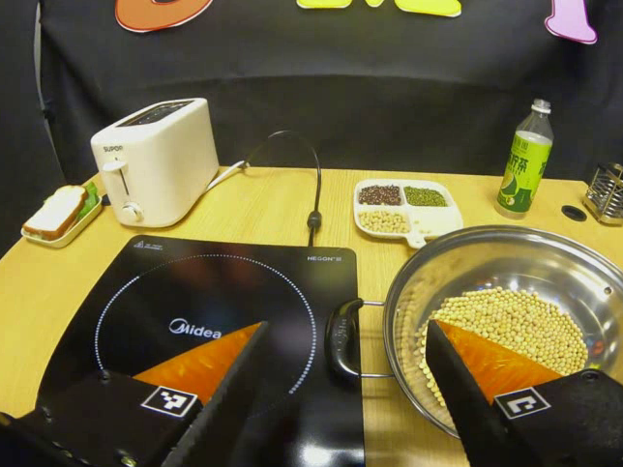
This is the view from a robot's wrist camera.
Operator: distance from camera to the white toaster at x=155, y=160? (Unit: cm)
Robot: ~36.1 centimeters
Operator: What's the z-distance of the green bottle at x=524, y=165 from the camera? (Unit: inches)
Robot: ~13.4 inches
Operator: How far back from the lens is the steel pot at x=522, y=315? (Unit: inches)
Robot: ~9.6 inches
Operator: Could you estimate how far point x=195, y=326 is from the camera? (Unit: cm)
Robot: ~23.7 centimeters
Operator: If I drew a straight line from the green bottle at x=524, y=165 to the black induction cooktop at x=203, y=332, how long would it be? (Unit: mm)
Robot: ~441 millimeters
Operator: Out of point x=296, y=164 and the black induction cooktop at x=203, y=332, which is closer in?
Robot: the black induction cooktop at x=203, y=332
